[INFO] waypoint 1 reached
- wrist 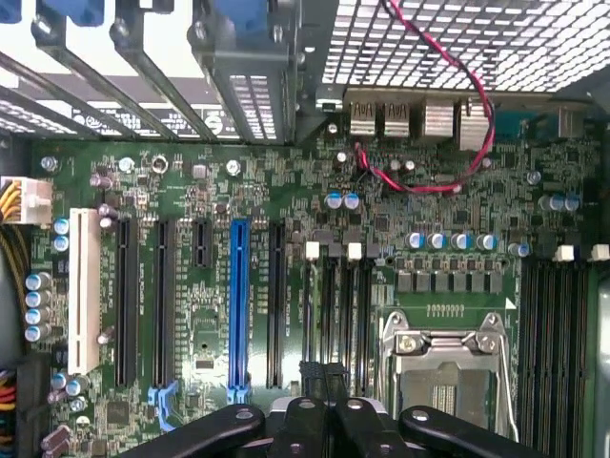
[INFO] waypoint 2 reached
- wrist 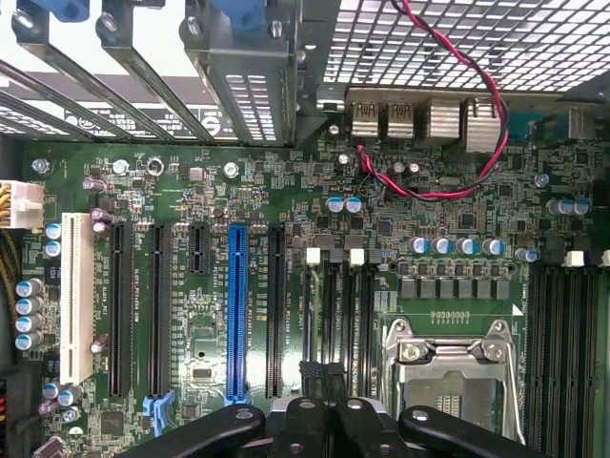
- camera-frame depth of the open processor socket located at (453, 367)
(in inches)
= 7.8
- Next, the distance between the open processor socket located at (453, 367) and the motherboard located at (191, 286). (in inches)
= 5.8
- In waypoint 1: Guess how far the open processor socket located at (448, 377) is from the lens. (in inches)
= 8.3
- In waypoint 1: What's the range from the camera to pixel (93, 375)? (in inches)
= 8.1
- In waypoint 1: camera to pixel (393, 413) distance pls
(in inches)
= 8.2
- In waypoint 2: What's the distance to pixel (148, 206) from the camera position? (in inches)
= 7.9
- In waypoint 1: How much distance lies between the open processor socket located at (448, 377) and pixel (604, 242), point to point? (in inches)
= 4.7
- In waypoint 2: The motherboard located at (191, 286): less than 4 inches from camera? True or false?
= false
